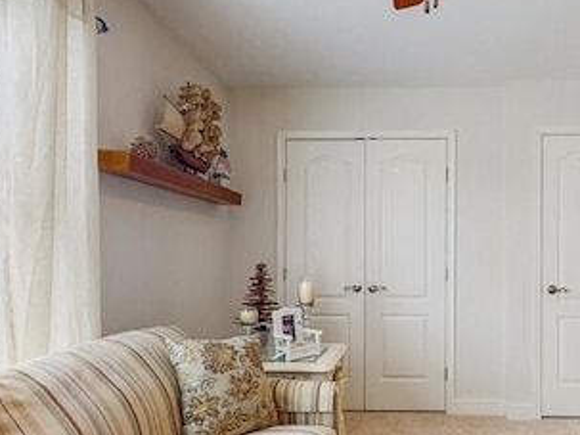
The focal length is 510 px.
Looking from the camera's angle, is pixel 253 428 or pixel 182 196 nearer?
pixel 253 428

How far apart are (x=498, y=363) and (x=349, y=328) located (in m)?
1.14

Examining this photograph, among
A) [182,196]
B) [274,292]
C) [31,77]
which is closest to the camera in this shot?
[31,77]

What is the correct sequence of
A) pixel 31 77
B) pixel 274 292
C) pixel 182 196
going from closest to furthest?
1. pixel 31 77
2. pixel 182 196
3. pixel 274 292

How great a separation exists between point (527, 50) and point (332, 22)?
120cm

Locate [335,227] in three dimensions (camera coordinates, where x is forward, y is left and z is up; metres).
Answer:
(3.85, -0.38, -0.08)

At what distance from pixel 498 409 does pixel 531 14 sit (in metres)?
2.64

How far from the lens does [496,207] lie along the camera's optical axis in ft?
11.6

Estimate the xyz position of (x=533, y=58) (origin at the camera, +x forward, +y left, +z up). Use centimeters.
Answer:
(305, -154, 100)

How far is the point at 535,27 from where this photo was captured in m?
2.65

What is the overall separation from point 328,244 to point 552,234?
5.40ft

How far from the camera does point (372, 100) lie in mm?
3836

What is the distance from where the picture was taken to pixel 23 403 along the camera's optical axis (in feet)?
4.85

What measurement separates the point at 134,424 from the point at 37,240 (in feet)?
2.28

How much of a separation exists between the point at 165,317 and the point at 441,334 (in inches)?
76.7

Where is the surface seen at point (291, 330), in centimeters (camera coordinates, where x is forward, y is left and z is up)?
(263, -3, -59)

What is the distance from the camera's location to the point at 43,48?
1902 millimetres

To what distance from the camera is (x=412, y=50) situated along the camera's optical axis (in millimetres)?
3080

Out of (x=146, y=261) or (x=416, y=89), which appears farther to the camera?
(x=416, y=89)

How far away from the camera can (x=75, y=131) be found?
2010 mm

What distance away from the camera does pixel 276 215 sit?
13.0ft

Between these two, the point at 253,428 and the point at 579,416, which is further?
the point at 579,416

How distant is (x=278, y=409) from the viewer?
2.18 m
